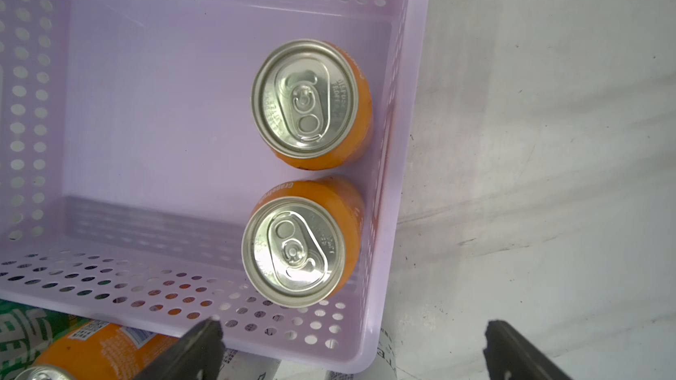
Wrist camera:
Question: Would turning the camera to the right make the lilac basket near (126, 31) drift toward the edge of the frame?
Answer: Yes

Question: Does the part of the lilac basket near (126, 31) fall inside the left half of the frame?
Answer: Yes

